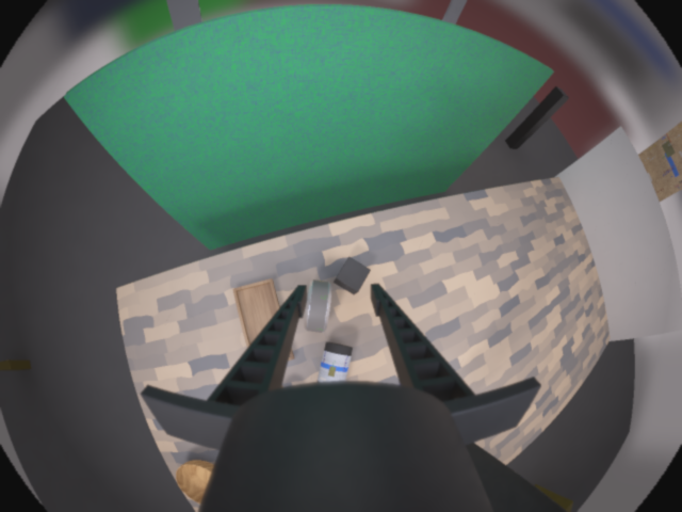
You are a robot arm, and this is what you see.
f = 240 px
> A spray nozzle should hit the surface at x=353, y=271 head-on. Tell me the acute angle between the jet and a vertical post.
Around 0 degrees.
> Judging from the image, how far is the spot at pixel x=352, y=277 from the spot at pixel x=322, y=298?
Around 8 centimeters.
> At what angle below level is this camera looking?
Around 72 degrees.
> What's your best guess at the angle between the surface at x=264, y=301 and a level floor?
Around 0 degrees.
